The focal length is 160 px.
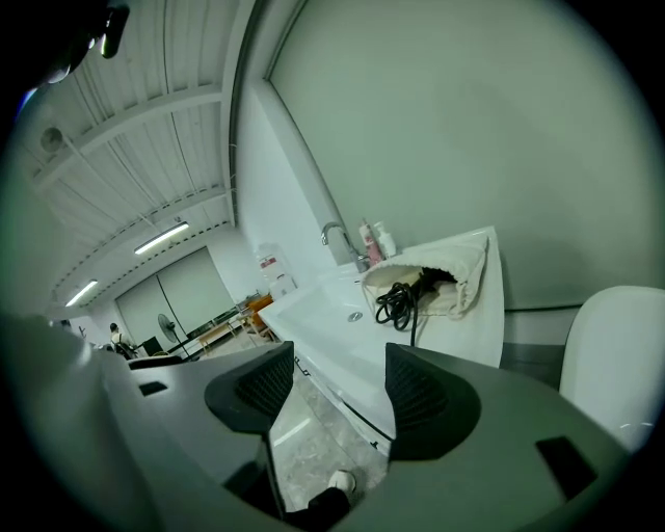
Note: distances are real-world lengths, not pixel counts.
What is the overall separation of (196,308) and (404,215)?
4.88 meters

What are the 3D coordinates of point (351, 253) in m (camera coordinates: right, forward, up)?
(0.077, 0.687, 0.056)

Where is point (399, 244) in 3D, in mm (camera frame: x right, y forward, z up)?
(319, 732, 103)

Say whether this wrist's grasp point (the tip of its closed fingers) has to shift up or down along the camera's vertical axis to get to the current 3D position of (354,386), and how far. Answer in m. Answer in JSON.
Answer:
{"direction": "down", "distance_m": 0.098}

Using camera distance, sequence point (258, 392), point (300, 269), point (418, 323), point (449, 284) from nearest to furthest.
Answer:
point (258, 392), point (418, 323), point (449, 284), point (300, 269)

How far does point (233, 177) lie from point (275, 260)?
1.90 metres

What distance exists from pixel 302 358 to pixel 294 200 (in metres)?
1.00

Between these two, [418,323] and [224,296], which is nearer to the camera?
[418,323]

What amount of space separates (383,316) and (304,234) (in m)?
0.92

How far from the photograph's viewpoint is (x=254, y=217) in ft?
7.25

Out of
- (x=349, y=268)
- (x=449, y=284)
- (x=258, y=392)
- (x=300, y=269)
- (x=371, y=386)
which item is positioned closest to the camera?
(x=258, y=392)

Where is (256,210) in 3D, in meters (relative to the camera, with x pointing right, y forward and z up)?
(-1.059, 1.938, 0.751)

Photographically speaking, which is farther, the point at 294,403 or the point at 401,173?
the point at 294,403

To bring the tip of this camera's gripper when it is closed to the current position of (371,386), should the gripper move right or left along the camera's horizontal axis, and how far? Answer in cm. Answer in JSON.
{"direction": "right", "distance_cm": 5.2}

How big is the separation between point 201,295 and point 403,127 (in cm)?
491.6

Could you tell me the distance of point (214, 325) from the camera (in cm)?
337.2

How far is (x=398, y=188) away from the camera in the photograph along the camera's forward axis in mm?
615

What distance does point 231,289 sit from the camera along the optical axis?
12.053 ft

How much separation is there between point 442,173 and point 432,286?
0.45 meters

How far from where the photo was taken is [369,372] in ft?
0.62

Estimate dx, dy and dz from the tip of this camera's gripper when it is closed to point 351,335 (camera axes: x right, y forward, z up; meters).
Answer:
(0.068, 0.413, -0.189)

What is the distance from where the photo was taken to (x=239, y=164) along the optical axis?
181.1cm

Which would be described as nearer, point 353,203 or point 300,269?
point 353,203

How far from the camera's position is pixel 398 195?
0.63 meters

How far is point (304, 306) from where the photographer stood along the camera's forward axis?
0.82 metres

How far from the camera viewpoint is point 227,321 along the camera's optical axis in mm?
3516

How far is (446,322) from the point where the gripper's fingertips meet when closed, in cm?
20.7
